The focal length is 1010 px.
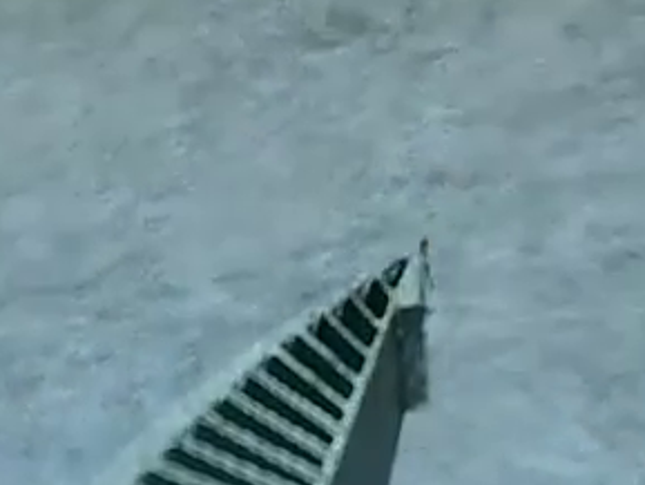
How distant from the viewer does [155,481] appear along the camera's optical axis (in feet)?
0.318

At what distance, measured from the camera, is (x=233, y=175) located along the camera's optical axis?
286 mm

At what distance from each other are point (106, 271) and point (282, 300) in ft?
0.166

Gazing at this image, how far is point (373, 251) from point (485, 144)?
4.3cm

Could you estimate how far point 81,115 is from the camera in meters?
0.313

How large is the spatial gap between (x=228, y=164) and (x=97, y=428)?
7.8 centimetres

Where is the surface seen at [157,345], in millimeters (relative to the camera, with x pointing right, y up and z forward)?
(-40, -25, 261)

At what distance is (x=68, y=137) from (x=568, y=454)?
17.4cm

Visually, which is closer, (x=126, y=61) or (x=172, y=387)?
(x=172, y=387)

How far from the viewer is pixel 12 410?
262 mm

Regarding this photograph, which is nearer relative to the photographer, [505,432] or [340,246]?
[505,432]

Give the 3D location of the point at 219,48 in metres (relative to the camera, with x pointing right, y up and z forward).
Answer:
(-0.032, 0.060, 0.316)

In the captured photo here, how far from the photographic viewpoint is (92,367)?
263 millimetres

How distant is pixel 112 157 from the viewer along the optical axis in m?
0.301

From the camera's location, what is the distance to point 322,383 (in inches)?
4.32

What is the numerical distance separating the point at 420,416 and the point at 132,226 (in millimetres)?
100

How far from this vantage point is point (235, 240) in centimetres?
27.3

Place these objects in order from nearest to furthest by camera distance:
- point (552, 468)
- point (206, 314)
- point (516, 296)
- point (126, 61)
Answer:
point (552, 468)
point (516, 296)
point (206, 314)
point (126, 61)

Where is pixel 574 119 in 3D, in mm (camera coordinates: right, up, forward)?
(69, 33, 268)

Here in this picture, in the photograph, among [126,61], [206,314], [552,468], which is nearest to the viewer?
[552,468]

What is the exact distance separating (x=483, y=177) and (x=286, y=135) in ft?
0.196

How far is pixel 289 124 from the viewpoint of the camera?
29.1 cm

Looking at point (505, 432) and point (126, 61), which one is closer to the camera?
point (505, 432)
